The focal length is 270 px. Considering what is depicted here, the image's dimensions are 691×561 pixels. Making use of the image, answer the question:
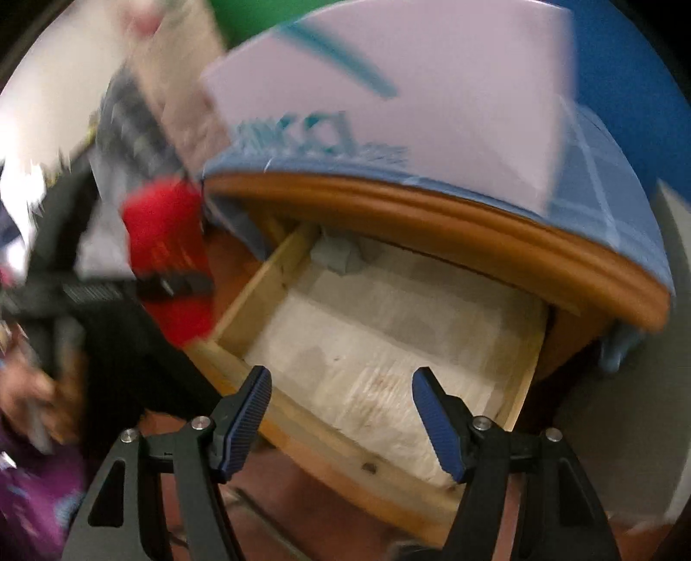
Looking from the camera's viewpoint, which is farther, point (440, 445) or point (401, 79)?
point (401, 79)

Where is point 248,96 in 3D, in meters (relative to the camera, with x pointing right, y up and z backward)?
(-0.083, 0.181, -0.176)

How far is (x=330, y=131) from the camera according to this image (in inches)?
6.64

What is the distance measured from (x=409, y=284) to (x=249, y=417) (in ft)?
1.042

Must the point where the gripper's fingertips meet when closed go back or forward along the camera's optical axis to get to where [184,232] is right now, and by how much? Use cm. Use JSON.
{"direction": "forward", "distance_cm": 3.7}

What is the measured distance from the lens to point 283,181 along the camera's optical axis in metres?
0.224

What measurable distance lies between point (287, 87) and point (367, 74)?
0.073 m

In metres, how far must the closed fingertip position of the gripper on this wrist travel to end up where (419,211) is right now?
0.109

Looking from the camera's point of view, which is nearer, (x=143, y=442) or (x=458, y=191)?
(x=143, y=442)

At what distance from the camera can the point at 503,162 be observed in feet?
0.357

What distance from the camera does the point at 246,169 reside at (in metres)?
0.248

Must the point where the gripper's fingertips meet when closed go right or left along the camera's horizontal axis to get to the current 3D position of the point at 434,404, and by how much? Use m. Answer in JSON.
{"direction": "right", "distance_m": 0.034}

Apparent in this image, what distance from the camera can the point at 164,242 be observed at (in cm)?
15.6

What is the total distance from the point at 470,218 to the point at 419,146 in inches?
2.11

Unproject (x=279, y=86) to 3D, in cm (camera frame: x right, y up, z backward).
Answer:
(-4.6, 16.1, -14.9)

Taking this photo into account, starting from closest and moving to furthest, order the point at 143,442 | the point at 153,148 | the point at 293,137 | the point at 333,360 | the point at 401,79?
the point at 143,442 < the point at 401,79 < the point at 293,137 < the point at 333,360 < the point at 153,148

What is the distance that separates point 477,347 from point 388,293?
0.143 m

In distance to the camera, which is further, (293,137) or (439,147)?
(293,137)

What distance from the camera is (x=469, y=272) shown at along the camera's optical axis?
34.9 centimetres

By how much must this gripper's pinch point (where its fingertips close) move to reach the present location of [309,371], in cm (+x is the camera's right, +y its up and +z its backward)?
(-4.4, -6.2, -21.3)

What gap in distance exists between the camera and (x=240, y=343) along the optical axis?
37.2cm

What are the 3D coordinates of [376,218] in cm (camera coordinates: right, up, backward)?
(2.6, 5.9, -18.7)

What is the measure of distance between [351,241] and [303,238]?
0.079m

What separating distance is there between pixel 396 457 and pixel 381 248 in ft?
0.992

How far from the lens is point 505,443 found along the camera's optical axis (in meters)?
0.062

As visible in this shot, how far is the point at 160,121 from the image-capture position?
0.512m

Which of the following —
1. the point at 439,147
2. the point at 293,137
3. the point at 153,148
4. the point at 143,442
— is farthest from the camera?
the point at 153,148
